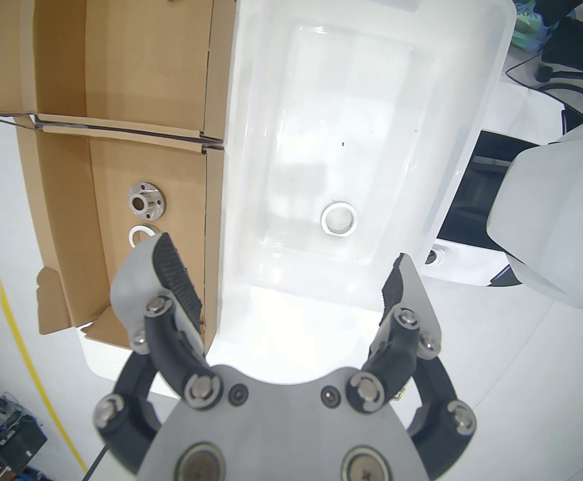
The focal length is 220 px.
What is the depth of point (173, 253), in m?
0.11
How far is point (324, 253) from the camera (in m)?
0.32
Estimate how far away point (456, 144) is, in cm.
25.9
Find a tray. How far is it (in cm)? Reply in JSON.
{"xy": [456, 136], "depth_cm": 25.6}
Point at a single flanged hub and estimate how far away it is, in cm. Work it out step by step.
Location: (147, 204)
Edges: (137, 215), (157, 186)
Apparent size = √((157 - 137)² + (215 - 186)²) = 35 px
Real size ≈ 4.9 cm
Depth = focal length · real size / apparent size = 220 · 4.9 / 35 = 30.8 cm
